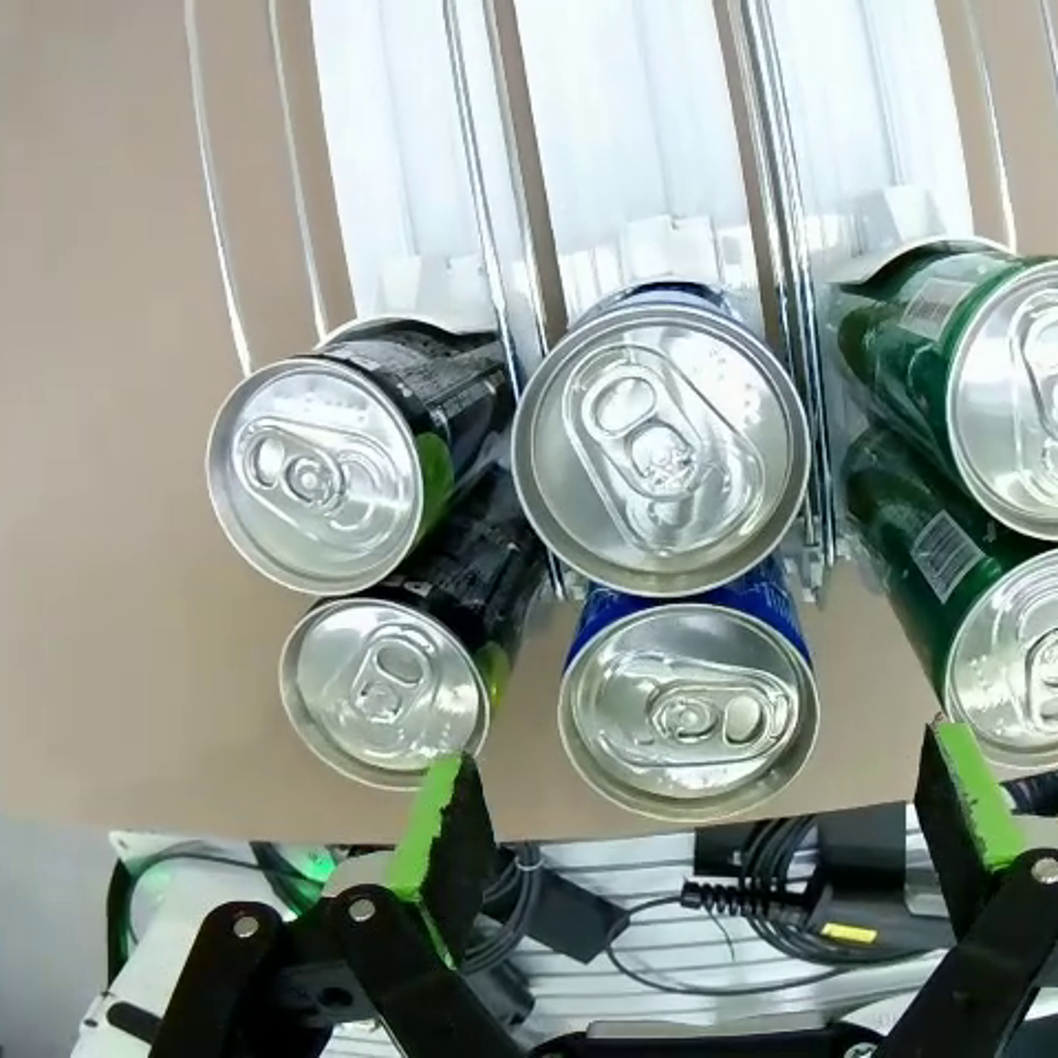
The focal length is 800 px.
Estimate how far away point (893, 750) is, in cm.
32.0
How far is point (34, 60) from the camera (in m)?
0.230
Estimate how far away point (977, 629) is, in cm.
14.4
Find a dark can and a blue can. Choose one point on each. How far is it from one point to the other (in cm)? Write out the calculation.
Dark can: at (393, 673), depth ~ 17.4 cm
Blue can: at (688, 704), depth ~ 15.3 cm
Gap in the image plane ~ 6.5 cm
Depth gap = 17.4 - 15.3 = 2.1 cm
Distance = sqrt(gap in the image plane**2 + depth gap**2) = sqrt(6.5**2 + 2.1**2) = 6.8 cm
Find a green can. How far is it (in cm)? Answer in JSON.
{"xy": [1034, 638], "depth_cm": 14.2}
